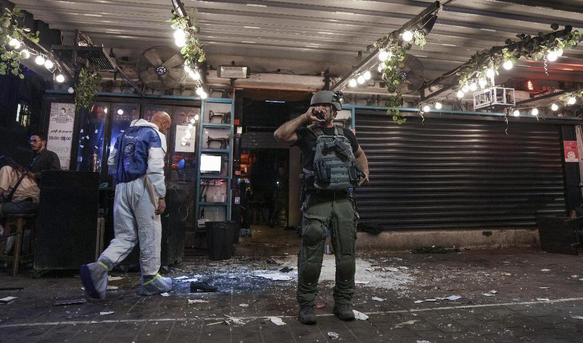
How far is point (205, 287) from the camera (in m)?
4.254
